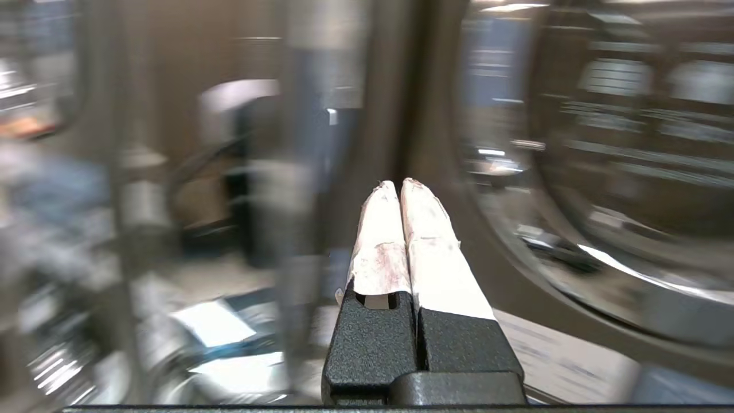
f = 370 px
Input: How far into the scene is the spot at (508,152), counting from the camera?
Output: 44.5 cm
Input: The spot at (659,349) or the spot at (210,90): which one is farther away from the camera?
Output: the spot at (210,90)
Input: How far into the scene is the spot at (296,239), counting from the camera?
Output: 65.9 cm
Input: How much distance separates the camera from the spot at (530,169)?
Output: 43.9 cm
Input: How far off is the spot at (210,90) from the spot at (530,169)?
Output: 54.0 cm
